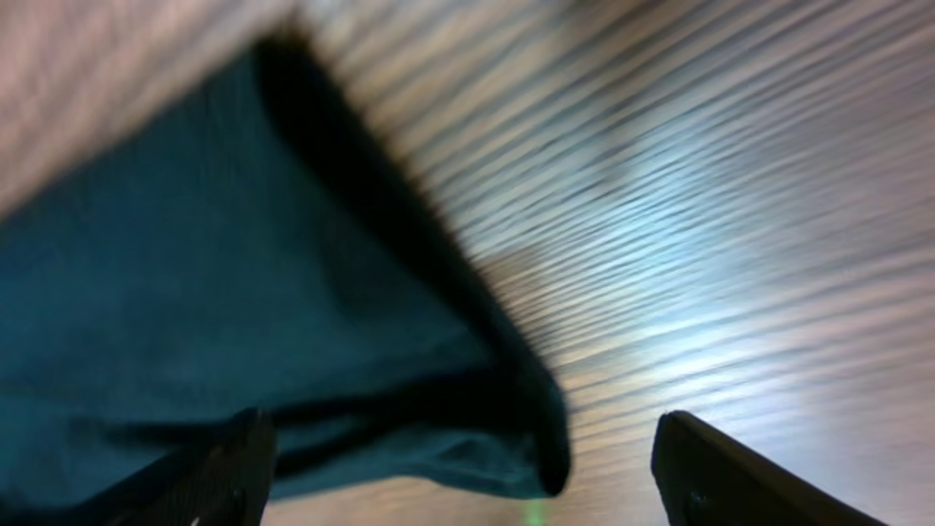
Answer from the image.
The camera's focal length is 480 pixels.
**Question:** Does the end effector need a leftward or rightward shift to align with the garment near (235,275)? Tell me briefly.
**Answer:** Left, I think.

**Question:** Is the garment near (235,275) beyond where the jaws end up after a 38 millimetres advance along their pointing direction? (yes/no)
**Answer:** yes

